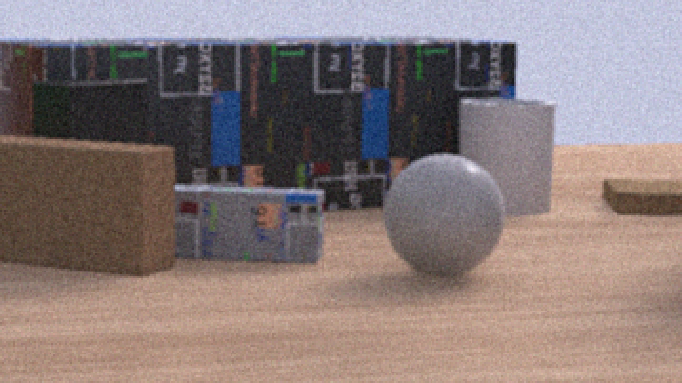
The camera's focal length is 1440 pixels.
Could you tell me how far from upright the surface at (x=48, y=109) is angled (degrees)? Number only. 0
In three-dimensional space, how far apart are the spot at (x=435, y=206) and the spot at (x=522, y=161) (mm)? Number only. 173
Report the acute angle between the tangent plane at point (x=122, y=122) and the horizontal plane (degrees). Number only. 90
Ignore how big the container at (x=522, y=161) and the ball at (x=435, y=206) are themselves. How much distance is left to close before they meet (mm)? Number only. 129
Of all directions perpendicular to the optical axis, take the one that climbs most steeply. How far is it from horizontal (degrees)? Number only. 82
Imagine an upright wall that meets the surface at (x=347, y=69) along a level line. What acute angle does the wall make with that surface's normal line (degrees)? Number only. 90
